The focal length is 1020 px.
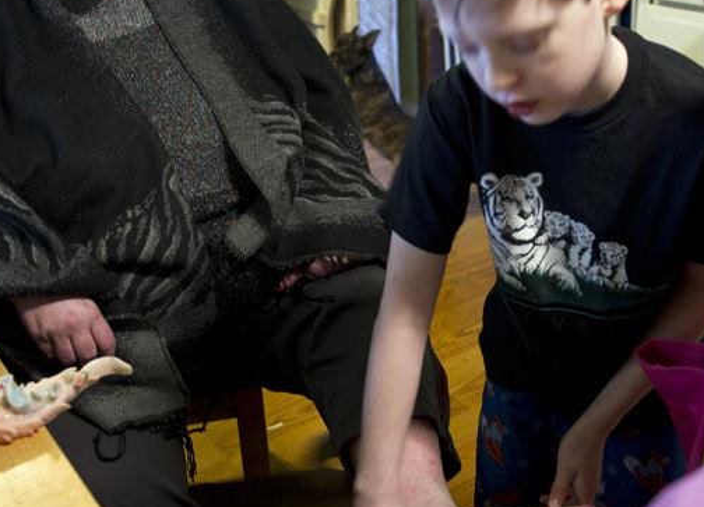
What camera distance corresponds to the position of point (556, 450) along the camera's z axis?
1203mm

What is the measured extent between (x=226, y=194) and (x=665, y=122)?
831mm

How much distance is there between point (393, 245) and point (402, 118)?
2.37 meters

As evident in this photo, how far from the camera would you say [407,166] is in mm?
1059

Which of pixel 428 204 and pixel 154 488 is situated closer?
pixel 428 204

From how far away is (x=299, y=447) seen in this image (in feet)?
6.99

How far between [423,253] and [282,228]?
582mm

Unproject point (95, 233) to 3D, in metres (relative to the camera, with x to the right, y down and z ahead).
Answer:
(-0.37, -0.03, 1.52)

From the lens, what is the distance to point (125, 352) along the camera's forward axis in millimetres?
1444

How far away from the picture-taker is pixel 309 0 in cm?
372

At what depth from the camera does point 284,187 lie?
62.7 inches

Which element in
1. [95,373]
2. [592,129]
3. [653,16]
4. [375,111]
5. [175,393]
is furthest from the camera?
[375,111]

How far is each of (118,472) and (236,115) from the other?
0.60 meters

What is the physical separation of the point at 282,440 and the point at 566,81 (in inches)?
57.6

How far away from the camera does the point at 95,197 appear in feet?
4.98

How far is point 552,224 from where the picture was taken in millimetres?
1010

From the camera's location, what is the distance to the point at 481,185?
1029 millimetres

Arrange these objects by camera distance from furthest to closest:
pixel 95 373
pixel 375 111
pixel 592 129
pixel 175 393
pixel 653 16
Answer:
pixel 375 111, pixel 653 16, pixel 175 393, pixel 95 373, pixel 592 129

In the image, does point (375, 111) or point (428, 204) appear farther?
point (375, 111)

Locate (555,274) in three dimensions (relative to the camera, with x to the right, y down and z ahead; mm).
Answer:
(209, 22, 1035)

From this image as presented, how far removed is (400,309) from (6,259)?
0.63m

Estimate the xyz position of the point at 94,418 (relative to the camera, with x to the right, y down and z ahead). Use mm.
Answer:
(-324, 209, 1322)
